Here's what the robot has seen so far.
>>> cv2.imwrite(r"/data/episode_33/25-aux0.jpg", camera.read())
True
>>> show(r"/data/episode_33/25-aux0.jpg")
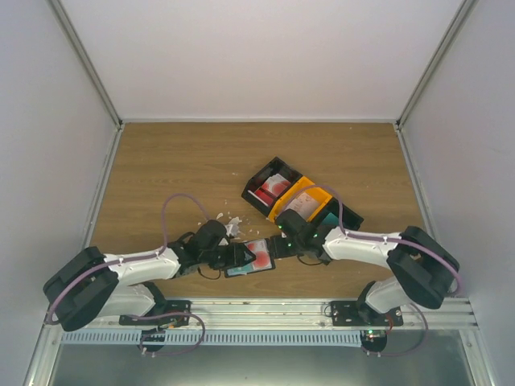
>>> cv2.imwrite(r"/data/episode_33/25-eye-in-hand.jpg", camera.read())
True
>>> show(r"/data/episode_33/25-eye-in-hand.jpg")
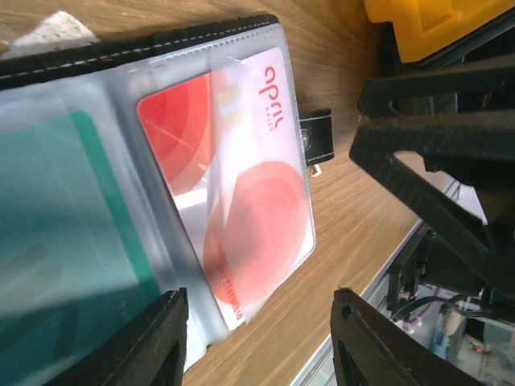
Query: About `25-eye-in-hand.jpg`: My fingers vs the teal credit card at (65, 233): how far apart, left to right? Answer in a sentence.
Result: Compared with the fingertips, the teal credit card at (65, 233) sits off to the side by 1.7 inches to the left.
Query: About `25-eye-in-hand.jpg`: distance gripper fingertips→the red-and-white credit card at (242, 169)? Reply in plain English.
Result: Distance from the fingertips to the red-and-white credit card at (242, 169): 1.7 inches.
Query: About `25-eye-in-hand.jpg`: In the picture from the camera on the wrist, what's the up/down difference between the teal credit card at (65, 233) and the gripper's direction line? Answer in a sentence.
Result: To line the gripper up with the teal credit card at (65, 233) in its own frame, it must move 1.4 inches up.
